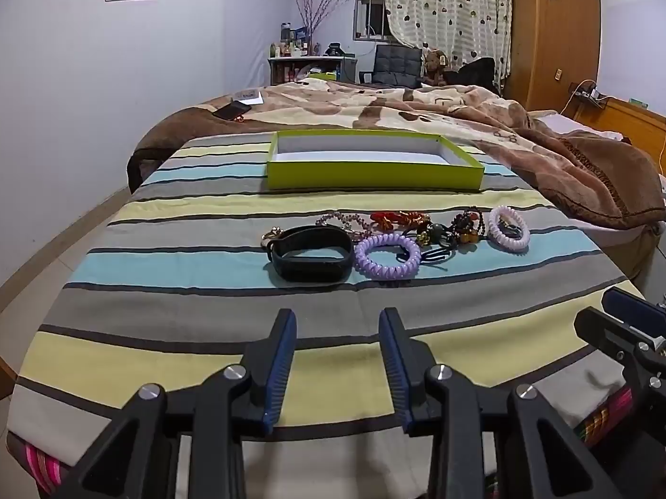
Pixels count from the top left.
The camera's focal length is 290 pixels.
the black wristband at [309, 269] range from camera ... 20.7 centimetres
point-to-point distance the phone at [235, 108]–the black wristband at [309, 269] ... 94.6 centimetres
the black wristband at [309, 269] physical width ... 6.8 centimetres
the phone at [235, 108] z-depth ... 93.4 centimetres
